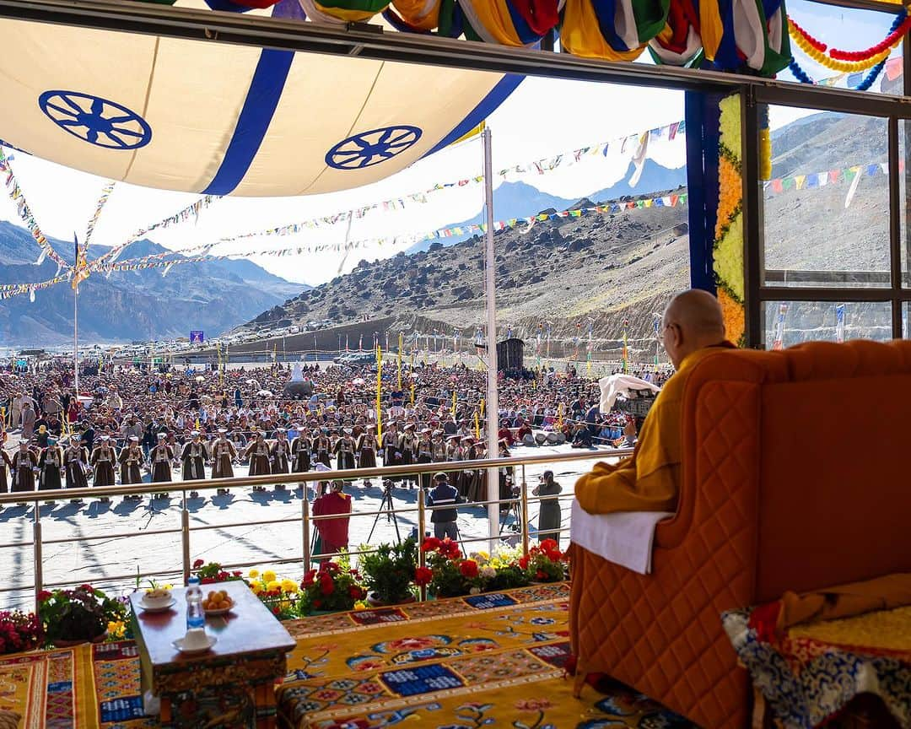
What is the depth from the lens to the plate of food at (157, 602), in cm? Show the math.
Edges: (139, 600), (174, 600)
True span across the line of sight: about 10.0 cm
Span in the image = 174 - 139 = 35 px
Focal length: about 830 px
Distance = focal length * true span / span in the image = 830 * 10.0 / 35 = 237.1 cm
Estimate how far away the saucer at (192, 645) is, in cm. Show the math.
Edges: (173, 645), (216, 642)
True span across the line of sight: about 10.6 cm
Span in the image = sqrt((216 - 173)^2 + (645 - 642)^2) = 43 px
Distance = focal length * true span / span in the image = 830 * 10.6 / 43 = 204.6 cm
